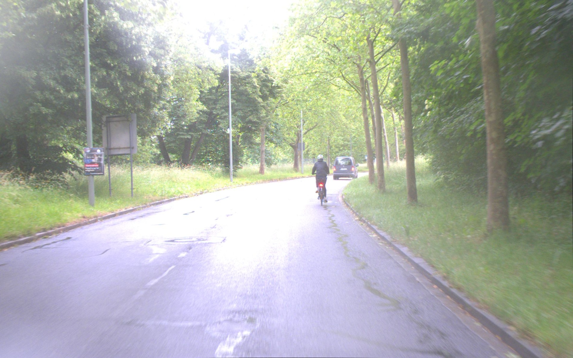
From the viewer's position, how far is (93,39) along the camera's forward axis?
36397 millimetres

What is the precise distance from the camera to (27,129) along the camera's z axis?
3950cm

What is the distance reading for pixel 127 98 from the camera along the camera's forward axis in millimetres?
38157

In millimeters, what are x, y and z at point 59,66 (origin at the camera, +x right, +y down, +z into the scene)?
(-7975, -3850, 36212)

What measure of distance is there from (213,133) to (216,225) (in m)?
55.1

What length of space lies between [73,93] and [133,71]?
2.37 m

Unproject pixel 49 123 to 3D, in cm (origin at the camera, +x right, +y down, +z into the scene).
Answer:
(-992, -215, 4309)

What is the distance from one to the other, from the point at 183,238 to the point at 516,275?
10.2 metres

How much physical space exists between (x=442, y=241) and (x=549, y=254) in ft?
8.07

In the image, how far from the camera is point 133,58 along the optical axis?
37.2 m

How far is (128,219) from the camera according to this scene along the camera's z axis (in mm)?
28803

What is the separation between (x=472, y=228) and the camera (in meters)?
19.3

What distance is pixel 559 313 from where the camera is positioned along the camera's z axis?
28.5 feet

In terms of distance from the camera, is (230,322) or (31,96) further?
(31,96)

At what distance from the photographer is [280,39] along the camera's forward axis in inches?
1608

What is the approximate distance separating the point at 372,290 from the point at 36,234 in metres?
10.5

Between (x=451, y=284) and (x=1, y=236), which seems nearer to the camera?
(x=451, y=284)

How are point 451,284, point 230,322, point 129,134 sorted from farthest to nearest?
point 129,134 → point 451,284 → point 230,322

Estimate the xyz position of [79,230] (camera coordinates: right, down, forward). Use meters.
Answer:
(-4.91, 1.32, 24.49)

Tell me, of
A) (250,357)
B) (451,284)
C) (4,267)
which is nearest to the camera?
(250,357)

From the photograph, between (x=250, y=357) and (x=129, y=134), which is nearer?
(x=250, y=357)

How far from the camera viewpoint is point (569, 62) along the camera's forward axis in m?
17.1

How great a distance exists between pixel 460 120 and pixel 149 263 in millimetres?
10742
